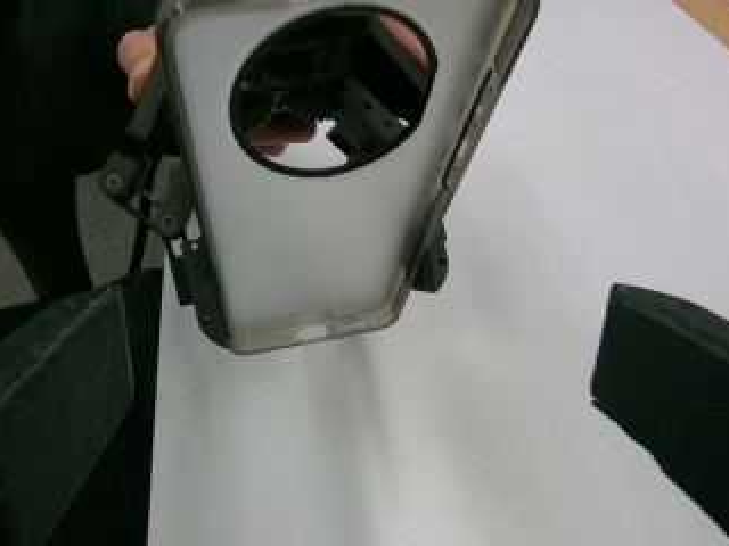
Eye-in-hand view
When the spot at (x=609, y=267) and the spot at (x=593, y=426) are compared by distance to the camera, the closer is the spot at (x=593, y=426).
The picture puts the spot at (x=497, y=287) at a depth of 30.8 cm.
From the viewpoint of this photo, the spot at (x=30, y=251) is 45.9 cm away.
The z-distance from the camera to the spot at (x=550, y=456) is 24.8 cm.
